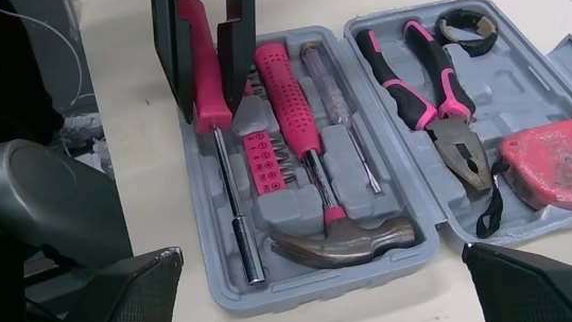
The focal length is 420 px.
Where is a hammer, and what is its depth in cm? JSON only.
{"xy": [350, 244], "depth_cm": 21.9}
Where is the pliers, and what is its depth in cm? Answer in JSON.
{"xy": [462, 151], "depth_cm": 25.1}
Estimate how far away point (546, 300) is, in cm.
7.0
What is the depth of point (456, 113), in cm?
26.5
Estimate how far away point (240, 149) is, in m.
0.261
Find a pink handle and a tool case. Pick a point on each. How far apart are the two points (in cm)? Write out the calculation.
Pink handle: pixel (294, 116), depth: about 26.5 cm
Tool case: pixel (520, 89), depth: about 28.0 cm
Gap across the image: about 15.5 cm
Depth gap = 28.0 - 26.5 = 1.5 cm
Distance = sqrt(gap across the image^2 + depth gap^2) = sqrt(15.5^2 + 1.5^2) = 15.6 cm
